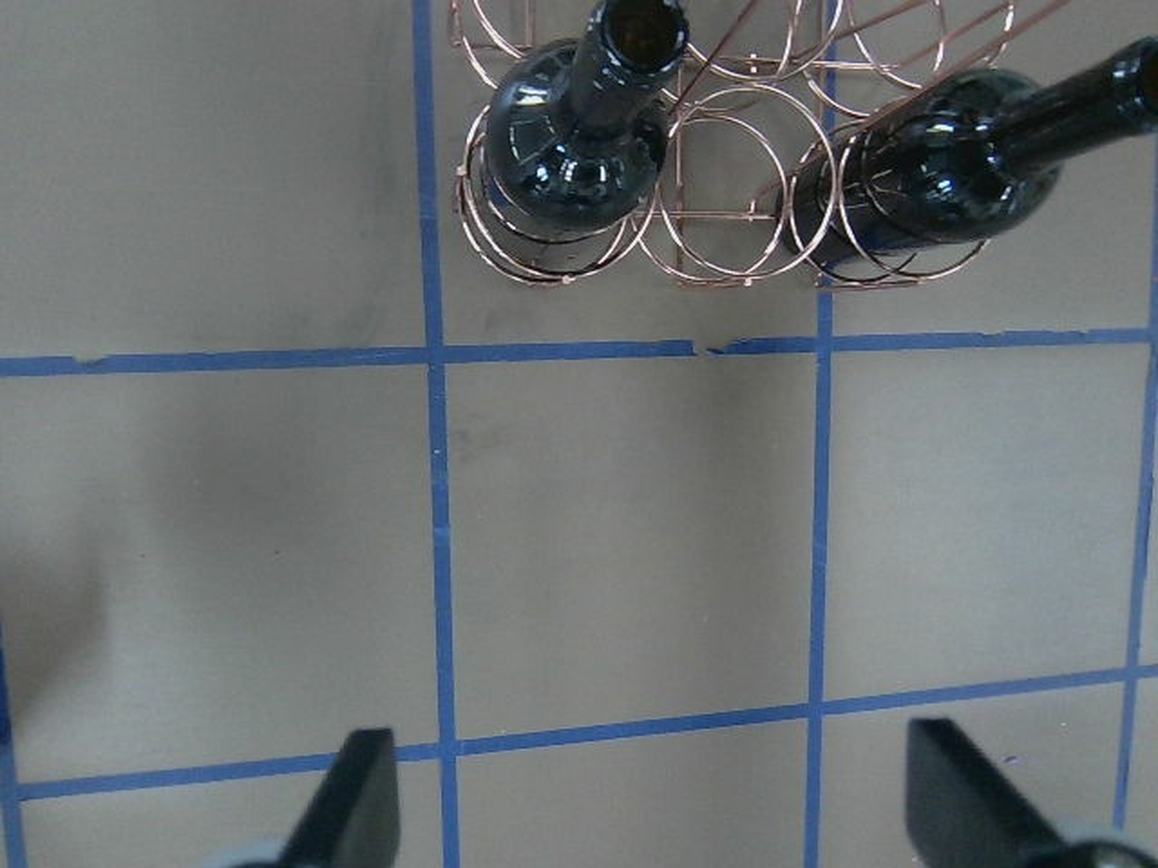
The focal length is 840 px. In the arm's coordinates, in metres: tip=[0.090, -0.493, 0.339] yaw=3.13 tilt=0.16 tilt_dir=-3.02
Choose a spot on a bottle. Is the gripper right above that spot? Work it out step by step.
Bottle: at (576, 122)
Where the gripper would land: (512, 493)
Offset right in the image ≈ 0.008 m
Offset up in the image ≈ 0.155 m
Image right, in the arm's axes = (cos(yaw), sin(yaw)) = (cos(3.13), sin(3.13)) = (-1.000, 0.012)
Image up, in the arm's axes = (-sin(yaw), cos(yaw)) = (-0.012, -1.000)
Move = offset right * image right + offset up * image up = 0.008 * (-1.000, 0.012) + 0.155 * (-0.012, -1.000) = (-0.010, -0.155) m
New position = tip + move = (0.090, -0.493) + (-0.010, -0.155) = (0.080, -0.648) m
Length of the move = sqrt((-0.010)^2 + (-0.155)^2) = 0.155 m
Lined up (within 0.02 m)? 0.155 >= 0.02, so no
